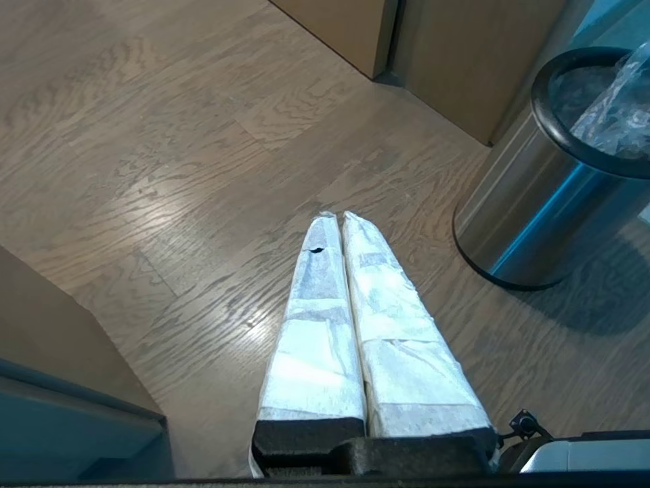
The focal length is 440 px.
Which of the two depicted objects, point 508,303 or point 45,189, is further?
point 45,189

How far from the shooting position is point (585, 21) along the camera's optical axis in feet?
3.21

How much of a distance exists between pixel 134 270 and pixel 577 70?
0.76m

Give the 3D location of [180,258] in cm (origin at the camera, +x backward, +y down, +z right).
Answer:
(-80.3, 2.8, -26.9)

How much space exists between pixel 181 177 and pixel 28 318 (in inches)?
19.77

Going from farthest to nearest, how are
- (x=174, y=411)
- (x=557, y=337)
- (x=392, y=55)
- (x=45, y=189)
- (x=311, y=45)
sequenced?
(x=311, y=45), (x=392, y=55), (x=45, y=189), (x=557, y=337), (x=174, y=411)

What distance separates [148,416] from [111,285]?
0.27 m

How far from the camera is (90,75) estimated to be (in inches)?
39.99

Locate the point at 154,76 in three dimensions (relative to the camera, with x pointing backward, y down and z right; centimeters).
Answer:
(-101.6, -39.2, -40.1)

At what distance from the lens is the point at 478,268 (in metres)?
0.81

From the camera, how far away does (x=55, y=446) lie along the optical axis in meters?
0.43

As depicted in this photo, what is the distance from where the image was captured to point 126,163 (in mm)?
901

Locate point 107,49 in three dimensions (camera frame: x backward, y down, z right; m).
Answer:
(-1.056, -0.477, -0.536)

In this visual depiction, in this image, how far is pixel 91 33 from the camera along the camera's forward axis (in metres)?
1.08

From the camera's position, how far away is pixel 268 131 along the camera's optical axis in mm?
948

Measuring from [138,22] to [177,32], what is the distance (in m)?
0.12

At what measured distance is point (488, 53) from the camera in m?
0.80

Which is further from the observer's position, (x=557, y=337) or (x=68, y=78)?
(x=68, y=78)

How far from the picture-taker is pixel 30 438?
382 millimetres

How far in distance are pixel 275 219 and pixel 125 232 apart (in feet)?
0.95

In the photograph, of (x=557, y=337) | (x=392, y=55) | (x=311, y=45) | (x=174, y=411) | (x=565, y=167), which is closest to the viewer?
(x=565, y=167)

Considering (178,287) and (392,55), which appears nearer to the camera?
(178,287)

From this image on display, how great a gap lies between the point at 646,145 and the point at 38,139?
1084 millimetres
